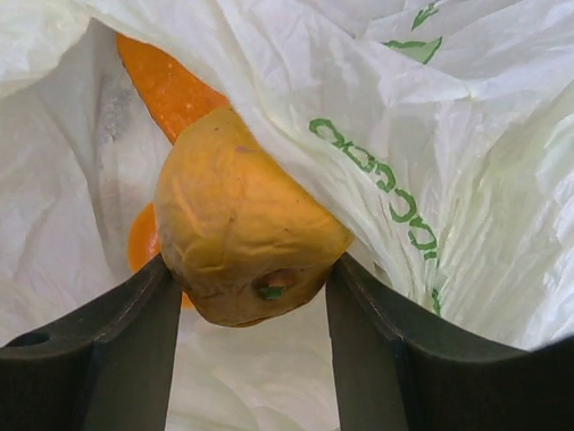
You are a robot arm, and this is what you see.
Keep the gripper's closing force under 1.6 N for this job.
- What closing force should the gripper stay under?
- Under 1.6 N
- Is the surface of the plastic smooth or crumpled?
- The plastic is crumpled.
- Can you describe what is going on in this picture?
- Two dark gripper fingers are on either side of a rounded, wrinkled yellow-orange item that looks like a fruit or vegetable. Brighter orange items are partly visible behind it. Crinkled white plastic with green printing surrounds them.
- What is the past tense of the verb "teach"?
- The past tense of "teach" is "taught".
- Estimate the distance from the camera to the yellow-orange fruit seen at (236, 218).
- 0.10 metres
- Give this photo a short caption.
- Gripper at a yellow-orange item in a bag
